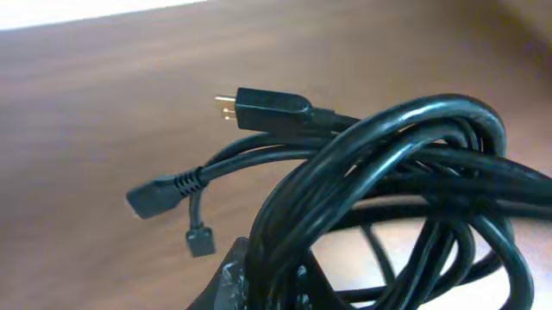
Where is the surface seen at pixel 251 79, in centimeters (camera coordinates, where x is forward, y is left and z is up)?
(44.0, 4.0, 11.9)

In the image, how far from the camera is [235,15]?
506 mm

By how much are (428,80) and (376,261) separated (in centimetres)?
34.8

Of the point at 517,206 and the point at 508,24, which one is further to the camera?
the point at 508,24

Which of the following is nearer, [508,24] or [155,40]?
[155,40]

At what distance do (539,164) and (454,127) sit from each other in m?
0.507

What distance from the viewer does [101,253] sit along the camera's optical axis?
292mm

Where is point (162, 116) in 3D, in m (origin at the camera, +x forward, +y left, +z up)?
(0.384, 0.157, 0.054)

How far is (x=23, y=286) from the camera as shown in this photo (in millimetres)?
269

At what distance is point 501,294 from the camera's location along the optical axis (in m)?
0.336

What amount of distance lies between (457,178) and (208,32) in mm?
475

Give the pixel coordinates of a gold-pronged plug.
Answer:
[259,108]

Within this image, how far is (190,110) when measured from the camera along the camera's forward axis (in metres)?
0.395

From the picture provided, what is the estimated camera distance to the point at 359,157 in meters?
0.085

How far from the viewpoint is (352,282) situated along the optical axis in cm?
31.5

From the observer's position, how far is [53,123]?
35.5cm

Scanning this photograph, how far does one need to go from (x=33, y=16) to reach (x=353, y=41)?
521 mm

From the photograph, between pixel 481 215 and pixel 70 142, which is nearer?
pixel 481 215
